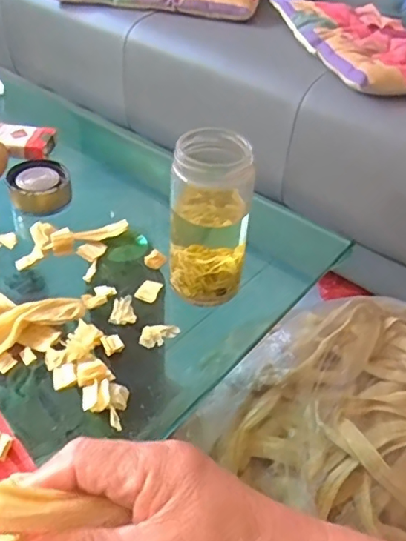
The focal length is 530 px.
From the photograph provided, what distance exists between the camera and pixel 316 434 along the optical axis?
2.230ft

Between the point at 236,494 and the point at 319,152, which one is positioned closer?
the point at 236,494

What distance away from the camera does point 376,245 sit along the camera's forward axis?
3.063ft

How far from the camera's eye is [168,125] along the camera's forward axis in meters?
1.106

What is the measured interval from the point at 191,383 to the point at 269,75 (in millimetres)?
550

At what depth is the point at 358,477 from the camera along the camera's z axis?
2.118ft

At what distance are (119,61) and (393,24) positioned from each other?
21.90 inches

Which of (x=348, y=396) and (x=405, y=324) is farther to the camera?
(x=405, y=324)

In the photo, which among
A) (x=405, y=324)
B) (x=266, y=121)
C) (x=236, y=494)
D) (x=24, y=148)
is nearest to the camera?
(x=236, y=494)

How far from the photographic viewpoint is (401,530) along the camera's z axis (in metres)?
0.654

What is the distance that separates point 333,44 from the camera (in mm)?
903

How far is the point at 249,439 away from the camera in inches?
28.52

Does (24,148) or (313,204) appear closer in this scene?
(24,148)

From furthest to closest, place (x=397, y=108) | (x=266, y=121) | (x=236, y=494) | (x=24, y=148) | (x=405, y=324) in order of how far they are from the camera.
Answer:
(x=266, y=121), (x=405, y=324), (x=397, y=108), (x=24, y=148), (x=236, y=494)

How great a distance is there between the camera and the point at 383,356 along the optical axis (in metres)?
0.805

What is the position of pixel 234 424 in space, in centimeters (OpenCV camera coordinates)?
(4.3, 20.7, 71.9)

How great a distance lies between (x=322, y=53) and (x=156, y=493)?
2.800 feet

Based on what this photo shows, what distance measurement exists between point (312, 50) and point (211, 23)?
0.777ft

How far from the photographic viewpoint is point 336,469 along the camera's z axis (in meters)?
0.651

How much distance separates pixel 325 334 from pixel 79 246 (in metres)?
0.405

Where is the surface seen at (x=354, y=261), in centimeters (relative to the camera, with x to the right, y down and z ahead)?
(28.3, -1.7, 98.9)

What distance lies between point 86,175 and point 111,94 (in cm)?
27.9

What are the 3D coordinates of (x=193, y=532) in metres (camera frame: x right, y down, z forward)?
(-0.004, 0.112, 0.230)
